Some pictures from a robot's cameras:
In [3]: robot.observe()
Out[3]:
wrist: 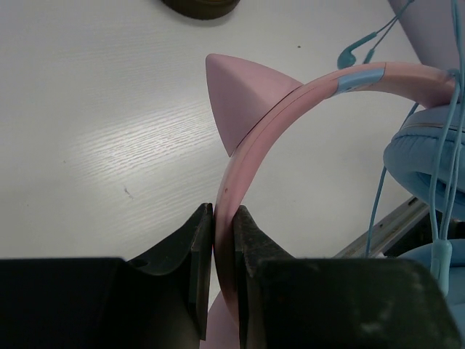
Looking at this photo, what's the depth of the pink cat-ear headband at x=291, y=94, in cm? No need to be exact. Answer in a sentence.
By my estimate, the pink cat-ear headband at x=291, y=94 is 13 cm from the camera.

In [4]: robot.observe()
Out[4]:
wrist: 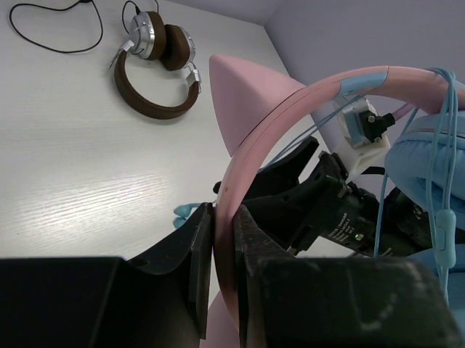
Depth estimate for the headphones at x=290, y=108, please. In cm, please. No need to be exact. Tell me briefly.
The depth of the headphones at x=290, y=108 is 12 cm.

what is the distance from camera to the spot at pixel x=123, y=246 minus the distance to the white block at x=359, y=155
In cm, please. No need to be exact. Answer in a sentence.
From the viewpoint, the spot at pixel x=123, y=246 is farther than the white block at x=359, y=155 by approximately 13 cm.

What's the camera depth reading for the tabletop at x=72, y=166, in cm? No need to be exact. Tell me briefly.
The depth of the tabletop at x=72, y=166 is 38 cm.

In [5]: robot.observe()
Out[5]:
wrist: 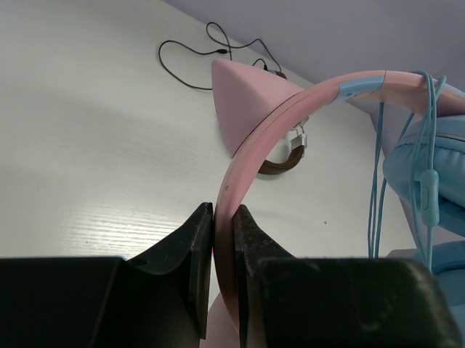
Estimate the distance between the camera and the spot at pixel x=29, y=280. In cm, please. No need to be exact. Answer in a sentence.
The spot at pixel x=29, y=280 has a depth from the camera of 3 cm.

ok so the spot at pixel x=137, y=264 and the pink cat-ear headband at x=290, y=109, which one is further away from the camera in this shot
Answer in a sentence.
Between the spot at pixel x=137, y=264 and the pink cat-ear headband at x=290, y=109, the one lying at greater depth is the pink cat-ear headband at x=290, y=109.

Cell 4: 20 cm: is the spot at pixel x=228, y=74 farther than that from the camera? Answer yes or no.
No

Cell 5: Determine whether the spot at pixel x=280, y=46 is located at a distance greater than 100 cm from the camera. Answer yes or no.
No

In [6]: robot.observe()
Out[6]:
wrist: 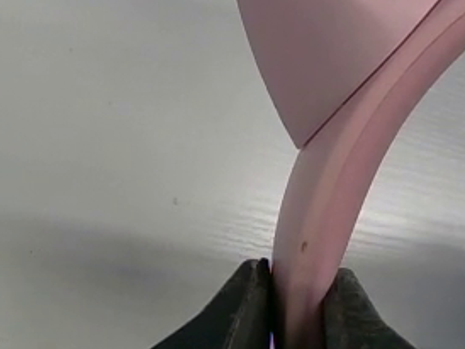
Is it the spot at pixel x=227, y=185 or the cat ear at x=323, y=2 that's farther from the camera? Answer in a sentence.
Ranking the spot at pixel x=227, y=185 and the cat ear at x=323, y=2 by depth, the farther comes out as the spot at pixel x=227, y=185.

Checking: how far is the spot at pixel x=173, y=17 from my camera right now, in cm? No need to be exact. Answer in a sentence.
The estimated depth of the spot at pixel x=173, y=17 from the camera is 27 cm.

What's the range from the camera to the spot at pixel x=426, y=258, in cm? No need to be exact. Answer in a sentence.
From the viewpoint of this photo, the spot at pixel x=426, y=258 is 25 cm away.

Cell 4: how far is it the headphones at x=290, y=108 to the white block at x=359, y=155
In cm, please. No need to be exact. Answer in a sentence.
Measured in 3D, the distance from the headphones at x=290, y=108 to the white block at x=359, y=155 is 15 cm.

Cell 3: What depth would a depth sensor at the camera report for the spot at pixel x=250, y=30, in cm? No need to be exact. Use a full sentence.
The camera's distance to the spot at pixel x=250, y=30 comes out to 43 cm.

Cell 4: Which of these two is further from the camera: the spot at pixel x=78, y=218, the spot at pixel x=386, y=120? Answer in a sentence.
Between the spot at pixel x=386, y=120 and the spot at pixel x=78, y=218, the one that lies farther from the camera is the spot at pixel x=78, y=218.

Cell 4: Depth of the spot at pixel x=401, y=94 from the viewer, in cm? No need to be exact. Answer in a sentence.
The distance between the lens and the spot at pixel x=401, y=94 is 14 cm.

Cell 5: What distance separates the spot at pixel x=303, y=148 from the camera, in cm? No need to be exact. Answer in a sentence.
The z-distance from the camera to the spot at pixel x=303, y=148 is 51 cm.

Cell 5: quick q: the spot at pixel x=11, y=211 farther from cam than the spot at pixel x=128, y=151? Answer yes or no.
No

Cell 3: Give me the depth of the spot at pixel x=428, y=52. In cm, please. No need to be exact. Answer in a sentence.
The spot at pixel x=428, y=52 lies at roughly 61 cm from the camera.

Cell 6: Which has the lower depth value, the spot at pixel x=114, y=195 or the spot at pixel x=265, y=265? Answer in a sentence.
Between the spot at pixel x=114, y=195 and the spot at pixel x=265, y=265, the one that comes first in depth is the spot at pixel x=265, y=265.

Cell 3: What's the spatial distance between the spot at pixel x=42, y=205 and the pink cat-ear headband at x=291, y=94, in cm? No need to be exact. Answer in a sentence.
As the crow flies, the spot at pixel x=42, y=205 to the pink cat-ear headband at x=291, y=94 is 26 cm.

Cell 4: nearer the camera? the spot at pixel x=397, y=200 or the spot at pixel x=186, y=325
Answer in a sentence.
From the camera's viewpoint, the closer of the spot at pixel x=397, y=200 and the spot at pixel x=186, y=325 is the spot at pixel x=186, y=325.

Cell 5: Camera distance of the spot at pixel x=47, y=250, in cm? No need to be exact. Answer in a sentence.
Seen from the camera, the spot at pixel x=47, y=250 lies at a depth of 26 cm.

